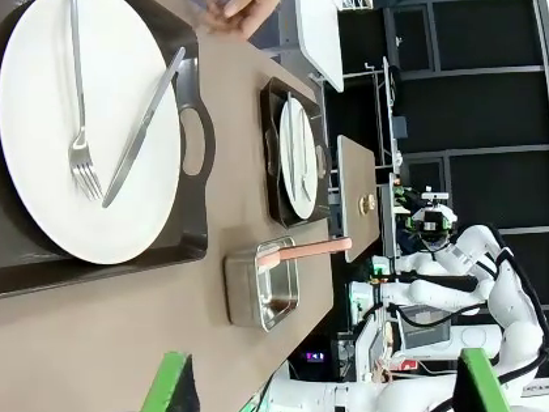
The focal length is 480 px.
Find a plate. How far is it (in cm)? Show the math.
Pixel: (297, 144)
Edge pixels: (291, 97), (304, 219)
Span in the image = sqrt((304 - 291)^2 + (219 - 97)^2) = 123 px
True span ≈ 25.7 cm
Depth = focal length * true span / span in the image = 480 * 25.7 / 123 = 100.3 cm
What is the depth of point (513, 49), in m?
4.024
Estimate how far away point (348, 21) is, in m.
4.572
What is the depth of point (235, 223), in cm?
70.6
